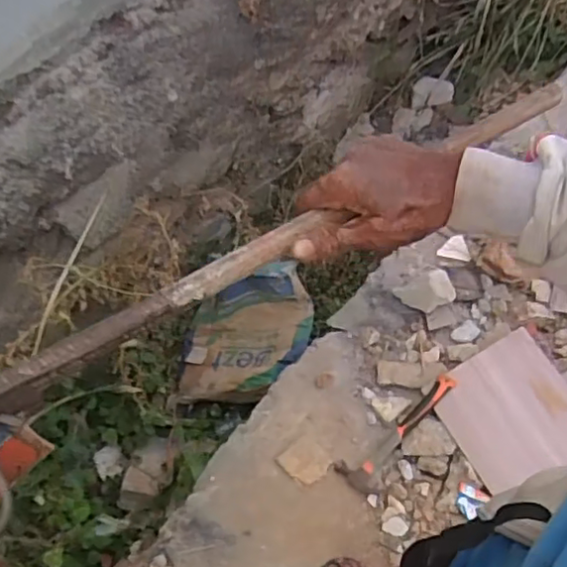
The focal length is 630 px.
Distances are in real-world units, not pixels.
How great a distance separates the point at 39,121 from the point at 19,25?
0.191 meters

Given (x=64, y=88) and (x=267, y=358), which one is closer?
(x=64, y=88)

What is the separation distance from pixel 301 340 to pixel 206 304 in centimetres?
34.0

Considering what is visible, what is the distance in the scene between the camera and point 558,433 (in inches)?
52.80

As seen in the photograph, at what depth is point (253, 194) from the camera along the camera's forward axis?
2.164m

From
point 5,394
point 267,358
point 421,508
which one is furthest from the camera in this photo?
point 267,358

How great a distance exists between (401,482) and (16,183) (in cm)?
107.0

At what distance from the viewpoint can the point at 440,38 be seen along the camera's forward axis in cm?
261.6

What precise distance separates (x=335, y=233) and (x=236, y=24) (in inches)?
58.22

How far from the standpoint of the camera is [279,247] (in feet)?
1.550

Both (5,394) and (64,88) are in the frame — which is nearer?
(5,394)

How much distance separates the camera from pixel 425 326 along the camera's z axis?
1584mm

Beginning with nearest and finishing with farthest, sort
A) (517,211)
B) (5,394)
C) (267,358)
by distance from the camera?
(5,394), (517,211), (267,358)

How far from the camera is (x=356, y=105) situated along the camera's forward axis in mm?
2496

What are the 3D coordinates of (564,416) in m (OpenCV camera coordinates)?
(0.636, 0.303, 1.355)

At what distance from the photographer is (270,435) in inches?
57.91

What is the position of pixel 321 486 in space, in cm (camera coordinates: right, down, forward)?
(8.7, 45.5, 136.5)

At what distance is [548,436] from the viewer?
4.404ft

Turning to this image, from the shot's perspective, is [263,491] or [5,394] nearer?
[5,394]

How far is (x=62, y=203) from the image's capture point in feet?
5.090

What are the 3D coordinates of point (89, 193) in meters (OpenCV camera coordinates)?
(-0.461, -0.207, 1.601)

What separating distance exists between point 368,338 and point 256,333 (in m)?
0.476

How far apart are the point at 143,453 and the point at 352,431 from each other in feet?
2.333
